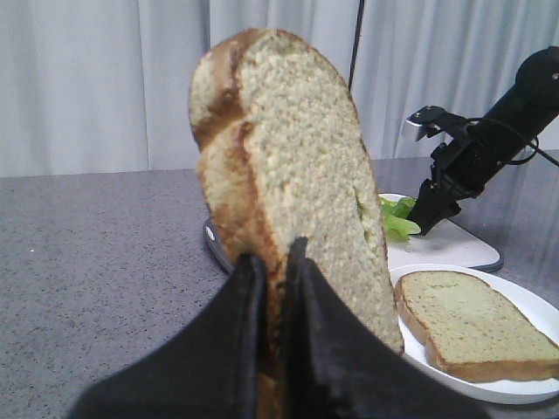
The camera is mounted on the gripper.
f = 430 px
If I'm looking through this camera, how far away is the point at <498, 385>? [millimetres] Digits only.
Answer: 345
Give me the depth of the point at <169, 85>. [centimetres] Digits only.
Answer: 76.4
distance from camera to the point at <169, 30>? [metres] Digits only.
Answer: 0.729
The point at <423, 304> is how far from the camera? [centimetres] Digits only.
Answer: 40.9
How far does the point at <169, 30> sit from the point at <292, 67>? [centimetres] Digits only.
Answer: 65.5
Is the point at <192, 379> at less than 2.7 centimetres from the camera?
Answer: no
